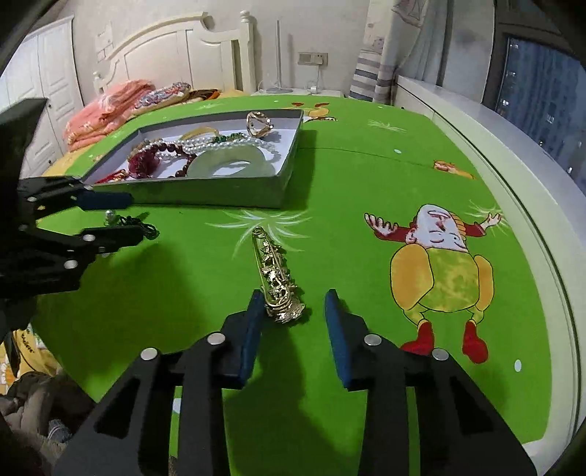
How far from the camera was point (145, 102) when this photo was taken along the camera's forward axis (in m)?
0.833

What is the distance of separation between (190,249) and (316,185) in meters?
0.121

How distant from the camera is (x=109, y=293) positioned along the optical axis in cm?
12.9

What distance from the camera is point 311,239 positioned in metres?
0.159

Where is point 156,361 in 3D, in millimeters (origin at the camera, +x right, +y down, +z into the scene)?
(-47, 41, 59)

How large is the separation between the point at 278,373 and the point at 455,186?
0.838 feet

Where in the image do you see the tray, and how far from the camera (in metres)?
[205,190], 0.172 metres

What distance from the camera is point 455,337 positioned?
4.18 inches

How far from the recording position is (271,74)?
1089mm

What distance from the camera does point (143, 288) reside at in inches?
5.27

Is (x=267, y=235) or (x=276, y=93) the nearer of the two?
(x=267, y=235)

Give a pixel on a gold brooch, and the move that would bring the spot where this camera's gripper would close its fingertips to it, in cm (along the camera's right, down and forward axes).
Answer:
(277,278), offset (-1.2, -1.5, 0.4)

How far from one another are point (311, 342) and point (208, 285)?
0.074 m

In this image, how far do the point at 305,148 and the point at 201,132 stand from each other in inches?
6.42

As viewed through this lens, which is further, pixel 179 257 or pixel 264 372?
pixel 179 257

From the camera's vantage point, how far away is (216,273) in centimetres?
14.3

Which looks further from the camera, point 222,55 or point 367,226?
point 222,55

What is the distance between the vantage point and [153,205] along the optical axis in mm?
191

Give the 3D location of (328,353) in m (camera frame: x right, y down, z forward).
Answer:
(0.018, 0.059, 0.109)
